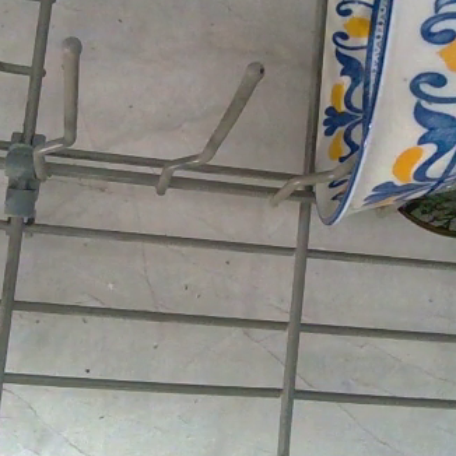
in my own camera frame should I move up or down so I'm pointing straight at the blue-and-orange bowl @ (437, 27)

I'd say up.

How far must I translate sideways so my jaws align with the blue-and-orange bowl @ (437, 27), in inches?

2.1 inches right, roughly.

What is the forward (approach-axis) distance from the jaw tips to the blue-and-orange bowl @ (437, 27), in inches?

2.3 inches forward.

